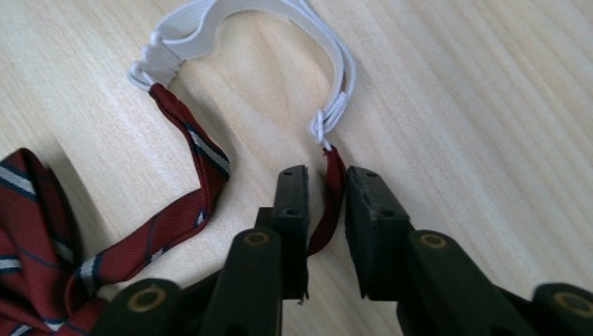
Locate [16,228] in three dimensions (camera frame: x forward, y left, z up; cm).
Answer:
(10.3, 9.5, -2.1)

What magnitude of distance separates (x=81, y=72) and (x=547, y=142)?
17.4 centimetres

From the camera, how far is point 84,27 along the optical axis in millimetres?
113

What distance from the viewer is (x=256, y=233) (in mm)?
70

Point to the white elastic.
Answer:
[284,9]

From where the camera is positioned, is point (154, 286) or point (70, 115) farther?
point (70, 115)

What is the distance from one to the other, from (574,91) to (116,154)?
16.9cm

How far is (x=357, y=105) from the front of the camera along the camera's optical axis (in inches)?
4.38

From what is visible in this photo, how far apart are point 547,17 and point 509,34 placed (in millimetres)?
14

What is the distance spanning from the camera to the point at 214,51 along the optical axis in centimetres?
11.2

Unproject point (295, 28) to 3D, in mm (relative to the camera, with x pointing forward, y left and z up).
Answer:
(112, 0, 51)

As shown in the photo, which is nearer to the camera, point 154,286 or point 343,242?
point 154,286

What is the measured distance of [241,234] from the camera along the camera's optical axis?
6.9 centimetres

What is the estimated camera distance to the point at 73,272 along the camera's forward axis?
4.12 inches

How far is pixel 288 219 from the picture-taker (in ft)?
0.232

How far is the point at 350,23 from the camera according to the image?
0.363 ft
